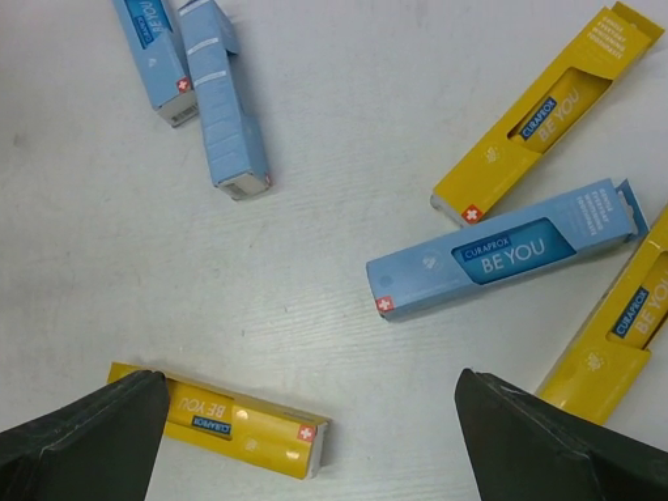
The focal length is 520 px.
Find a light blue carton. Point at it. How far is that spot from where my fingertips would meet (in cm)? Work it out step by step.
Where the fingertips would meet: pixel (302, 373), depth ≈ 14.9 cm
Light blue carton: pixel (145, 16), depth ≈ 43.4 cm
Forward = object depth - fingertip depth = 43.4 - 14.9 = 28.5 cm
Right of the fingertips ≈ -13.9 cm
Down from the fingertips ≈ -26.8 cm
Total distance = √(forward² + right² + down²) = √(28.5² + (-13.9)² + (-26.8)²) = 41.5 cm
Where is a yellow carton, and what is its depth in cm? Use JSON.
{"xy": [607, 355], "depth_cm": 29.1}
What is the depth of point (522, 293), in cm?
34.3
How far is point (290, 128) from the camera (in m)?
0.410
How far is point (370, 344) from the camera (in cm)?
36.7
